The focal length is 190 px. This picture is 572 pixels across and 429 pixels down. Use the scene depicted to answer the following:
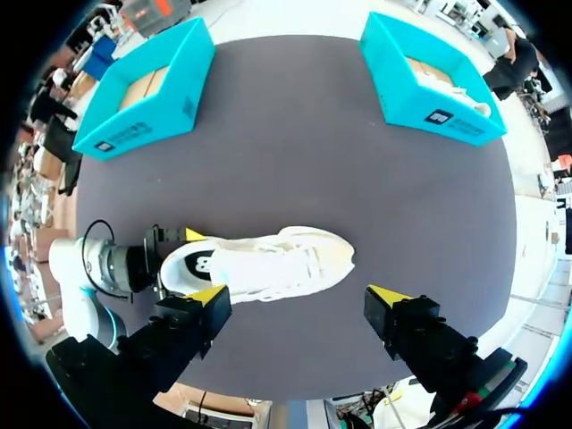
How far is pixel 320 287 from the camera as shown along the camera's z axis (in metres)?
0.252

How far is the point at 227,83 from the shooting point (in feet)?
1.072

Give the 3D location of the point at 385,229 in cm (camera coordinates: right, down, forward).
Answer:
(16.2, 1.7, 32.4)

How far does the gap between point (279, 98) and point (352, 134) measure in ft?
0.545

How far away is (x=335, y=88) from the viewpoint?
1.090 feet

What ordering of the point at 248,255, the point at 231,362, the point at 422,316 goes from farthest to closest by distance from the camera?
the point at 231,362, the point at 248,255, the point at 422,316

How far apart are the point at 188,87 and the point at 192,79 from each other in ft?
0.103

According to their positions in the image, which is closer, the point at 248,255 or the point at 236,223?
the point at 248,255

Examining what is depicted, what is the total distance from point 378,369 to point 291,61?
2.511 feet

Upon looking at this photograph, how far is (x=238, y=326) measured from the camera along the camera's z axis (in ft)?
1.017

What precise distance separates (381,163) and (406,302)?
313 millimetres

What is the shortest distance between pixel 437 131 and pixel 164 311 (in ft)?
1.746

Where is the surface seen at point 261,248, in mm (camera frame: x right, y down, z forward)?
(-45, 35, 225)

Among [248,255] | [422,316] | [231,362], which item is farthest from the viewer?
[231,362]

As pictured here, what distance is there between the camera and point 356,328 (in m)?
0.316

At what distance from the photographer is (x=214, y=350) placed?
30.6cm

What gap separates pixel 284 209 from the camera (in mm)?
320

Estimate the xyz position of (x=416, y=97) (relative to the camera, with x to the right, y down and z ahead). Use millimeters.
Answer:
(206, -213, 228)

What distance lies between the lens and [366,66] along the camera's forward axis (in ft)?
1.109

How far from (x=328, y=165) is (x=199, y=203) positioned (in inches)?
9.70

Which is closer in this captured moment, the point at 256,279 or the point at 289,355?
the point at 256,279

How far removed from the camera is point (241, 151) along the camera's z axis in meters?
0.322

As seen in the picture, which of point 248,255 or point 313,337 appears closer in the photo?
point 248,255
